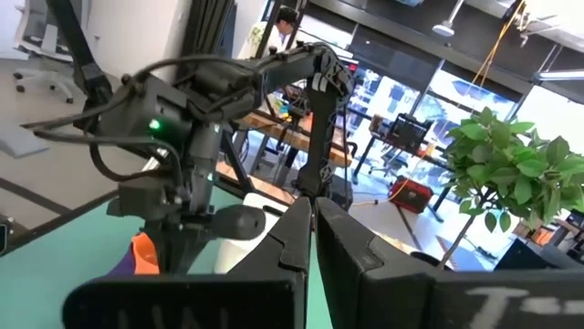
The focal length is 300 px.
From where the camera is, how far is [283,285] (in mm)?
35

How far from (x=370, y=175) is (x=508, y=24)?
8.294ft

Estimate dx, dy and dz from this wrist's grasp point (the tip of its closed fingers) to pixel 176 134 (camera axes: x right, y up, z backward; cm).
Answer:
(-13.5, 5.0, -21.4)

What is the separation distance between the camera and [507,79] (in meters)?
3.80

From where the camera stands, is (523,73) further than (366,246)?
Yes

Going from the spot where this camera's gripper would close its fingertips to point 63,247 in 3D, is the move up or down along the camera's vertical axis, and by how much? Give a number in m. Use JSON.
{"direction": "down", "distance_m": 0.102}

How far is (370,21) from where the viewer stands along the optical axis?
3.85 m

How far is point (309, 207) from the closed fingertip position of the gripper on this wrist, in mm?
16

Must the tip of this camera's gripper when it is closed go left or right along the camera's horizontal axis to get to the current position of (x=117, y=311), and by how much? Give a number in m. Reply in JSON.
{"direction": "left", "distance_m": 0.031}

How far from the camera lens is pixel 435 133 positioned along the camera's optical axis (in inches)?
153.63

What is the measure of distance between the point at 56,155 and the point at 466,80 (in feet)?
14.77

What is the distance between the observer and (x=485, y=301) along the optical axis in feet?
0.12

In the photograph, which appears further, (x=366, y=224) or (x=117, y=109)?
(x=366, y=224)

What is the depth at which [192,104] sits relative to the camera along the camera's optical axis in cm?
33.7

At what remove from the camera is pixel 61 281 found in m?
0.38

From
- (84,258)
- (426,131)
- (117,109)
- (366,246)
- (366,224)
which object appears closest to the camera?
(366,246)

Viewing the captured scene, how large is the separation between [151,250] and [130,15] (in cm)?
402.6

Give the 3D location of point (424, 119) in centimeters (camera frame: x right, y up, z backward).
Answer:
(178.4, 59.5, -395.8)

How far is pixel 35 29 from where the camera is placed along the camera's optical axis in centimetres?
286.2

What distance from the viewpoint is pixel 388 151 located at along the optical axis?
150.48 inches

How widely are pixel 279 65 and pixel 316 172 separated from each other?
0.32m

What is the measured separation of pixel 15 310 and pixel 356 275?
44.0 centimetres

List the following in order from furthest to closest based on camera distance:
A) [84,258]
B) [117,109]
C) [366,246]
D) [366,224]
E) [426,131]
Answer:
[426,131]
[366,224]
[84,258]
[117,109]
[366,246]

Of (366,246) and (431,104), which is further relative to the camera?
(431,104)

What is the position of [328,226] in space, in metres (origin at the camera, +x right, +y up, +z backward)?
(0.010, -0.017, -0.083)

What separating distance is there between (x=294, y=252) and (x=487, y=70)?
15.359 ft

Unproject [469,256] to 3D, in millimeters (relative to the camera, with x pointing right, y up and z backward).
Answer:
(1933, -1001, -3195)
